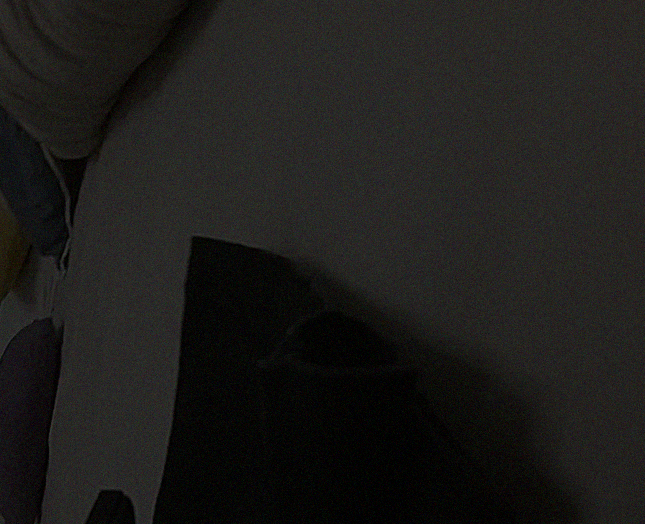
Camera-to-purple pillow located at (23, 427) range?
Roughly 38.9 inches.

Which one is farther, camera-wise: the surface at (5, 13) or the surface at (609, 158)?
The surface at (5, 13), I'd say.

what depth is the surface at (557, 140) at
4.8 inches or so.

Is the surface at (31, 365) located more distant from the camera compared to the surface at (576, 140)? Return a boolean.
true

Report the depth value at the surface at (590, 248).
About 4.3 inches from the camera.

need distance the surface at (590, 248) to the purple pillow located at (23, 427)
Close to 44.1 inches.

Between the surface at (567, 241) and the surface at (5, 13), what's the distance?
Estimated: 20.4 inches.

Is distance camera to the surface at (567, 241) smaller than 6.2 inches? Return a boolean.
true

